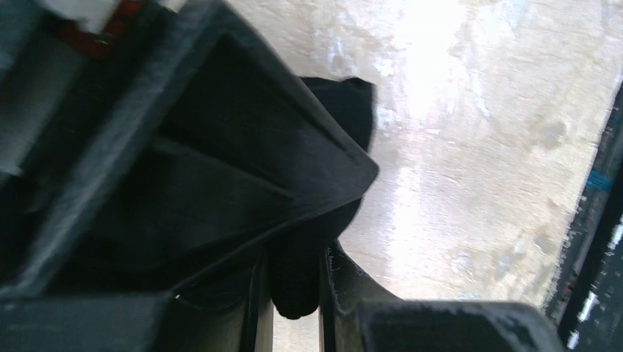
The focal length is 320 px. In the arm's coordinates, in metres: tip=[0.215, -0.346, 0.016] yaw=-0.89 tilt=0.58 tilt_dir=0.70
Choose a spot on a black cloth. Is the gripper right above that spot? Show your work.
Black cloth: pixel (297, 248)
Spot straight below the gripper: (300, 229)
Offset right in the image ~ 0.001 m
Offset up in the image ~ 0.008 m, ignoring height (the point only appears below the landing spot because of the viewpoint)
Image right, in the arm's axes = (cos(yaw), sin(yaw)) = (cos(-0.89), sin(-0.89)) = (0.629, -0.777)
Image up, in the arm's axes = (-sin(yaw), cos(yaw)) = (0.777, 0.629)
Move = offset right * image right + offset up * image up = 0.001 * (0.629, -0.777) + 0.008 * (0.777, 0.629) = (0.007, 0.004) m
Target = tip + move = (0.215, -0.346) + (0.007, 0.004) = (0.222, -0.342) m
Length of the move = sqrt(0.007**2 + 0.004**2) = 0.008 m
Lined up (within 0.02 m)? 0.008 < 0.02, so yes
